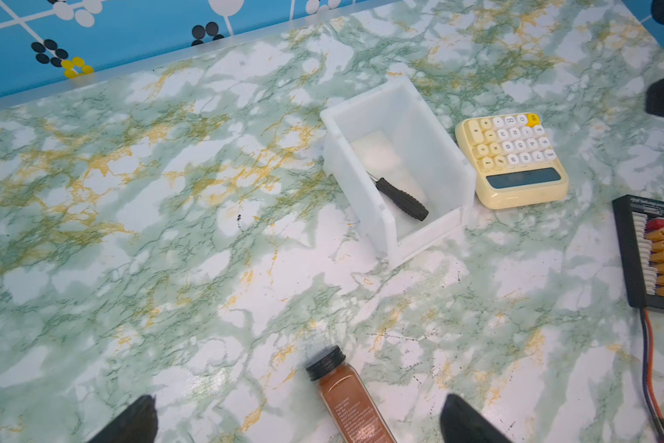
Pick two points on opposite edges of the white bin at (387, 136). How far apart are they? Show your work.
Actual size ≈ 18.4 cm
Opposite edges: (353, 98), (441, 238)
Size in pixels = √((441 - 353)² + (238 - 98)²) = 165 px
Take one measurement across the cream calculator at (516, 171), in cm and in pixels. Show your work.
Actual size ≈ 12.3 cm
Opposite edges: (496, 116), (529, 204)
Size in pixels = √((529 - 496)² + (204 - 116)²) = 94 px
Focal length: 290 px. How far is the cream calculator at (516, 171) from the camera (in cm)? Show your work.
Depth = focal length × actual size / size in pixels = 290 × 12.3 / 94 = 37.9 cm
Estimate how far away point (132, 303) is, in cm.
33.5
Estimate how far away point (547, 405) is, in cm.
33.3
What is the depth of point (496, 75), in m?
0.464
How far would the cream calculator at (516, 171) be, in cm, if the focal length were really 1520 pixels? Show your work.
Depth = focal length × actual size / size in pixels = 1520 × 12.3 / 94 = 198.9 cm
